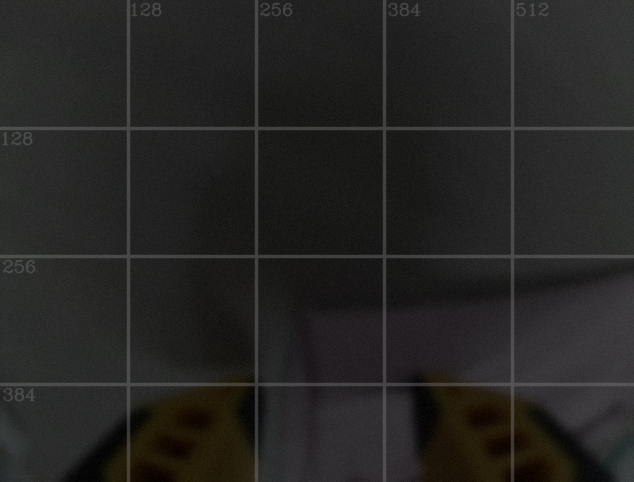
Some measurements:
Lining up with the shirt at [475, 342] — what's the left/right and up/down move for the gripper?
4.9 centimetres to the right, 0.3 centimetres up.

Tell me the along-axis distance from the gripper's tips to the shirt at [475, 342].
1.7 centimetres.

